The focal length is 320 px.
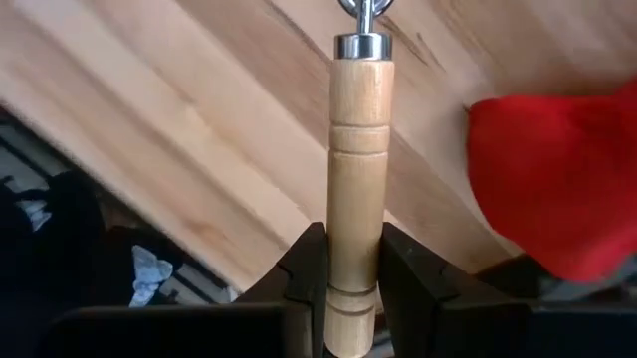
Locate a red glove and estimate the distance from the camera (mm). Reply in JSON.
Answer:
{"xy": [557, 179], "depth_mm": 138}

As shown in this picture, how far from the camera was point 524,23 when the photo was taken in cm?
15.4

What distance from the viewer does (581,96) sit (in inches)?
6.44

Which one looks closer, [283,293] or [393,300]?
[283,293]

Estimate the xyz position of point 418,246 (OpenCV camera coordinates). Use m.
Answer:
(0.025, 0.018, 0.085)

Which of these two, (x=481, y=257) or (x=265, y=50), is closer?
(x=265, y=50)

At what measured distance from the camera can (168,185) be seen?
0.893ft

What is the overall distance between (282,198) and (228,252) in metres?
0.093

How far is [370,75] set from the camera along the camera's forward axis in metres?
0.079

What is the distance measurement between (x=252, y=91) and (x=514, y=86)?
0.500 feet

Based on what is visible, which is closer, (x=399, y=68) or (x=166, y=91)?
(x=399, y=68)

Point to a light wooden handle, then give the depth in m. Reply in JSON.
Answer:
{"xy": [355, 179], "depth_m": 0.086}

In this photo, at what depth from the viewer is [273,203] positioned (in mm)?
254

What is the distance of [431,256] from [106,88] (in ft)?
0.846

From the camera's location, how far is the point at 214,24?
191 millimetres

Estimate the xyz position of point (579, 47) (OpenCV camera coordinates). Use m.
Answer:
(0.123, -0.063, 0.153)

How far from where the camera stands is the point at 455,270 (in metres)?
0.070

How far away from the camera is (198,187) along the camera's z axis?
0.265 metres

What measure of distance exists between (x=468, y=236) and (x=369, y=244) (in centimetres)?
16.2
